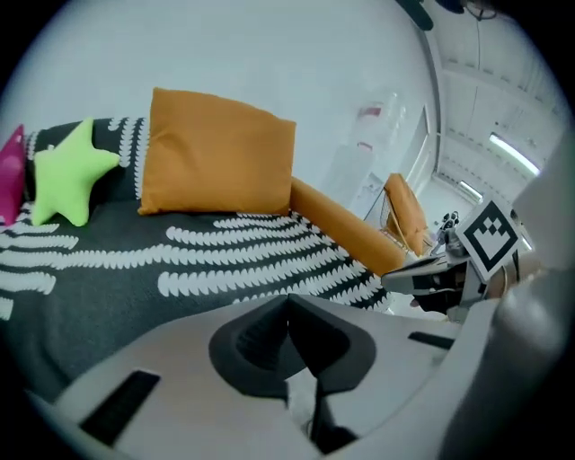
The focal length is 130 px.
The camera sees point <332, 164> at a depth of 85cm.
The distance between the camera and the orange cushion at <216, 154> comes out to 33cm.
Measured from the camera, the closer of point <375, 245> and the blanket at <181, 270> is the blanket at <181, 270>.
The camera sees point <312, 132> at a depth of 65cm.
